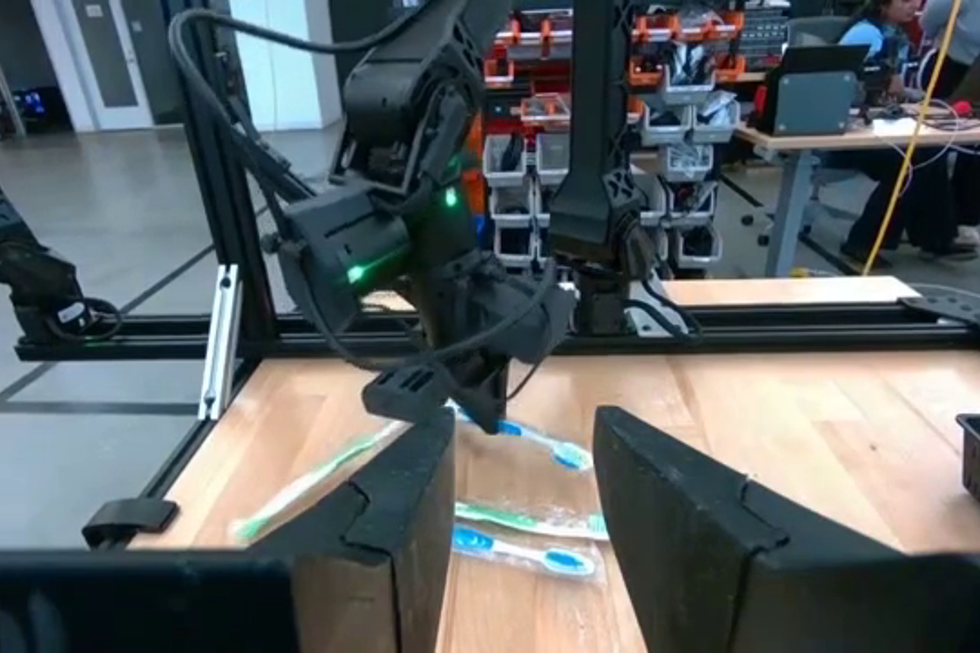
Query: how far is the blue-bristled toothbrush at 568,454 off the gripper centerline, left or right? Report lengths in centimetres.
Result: right: 7.0 centimetres
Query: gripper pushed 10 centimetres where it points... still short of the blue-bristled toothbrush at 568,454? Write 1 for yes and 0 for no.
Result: 1
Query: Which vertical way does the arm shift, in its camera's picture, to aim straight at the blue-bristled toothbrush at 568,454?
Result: down
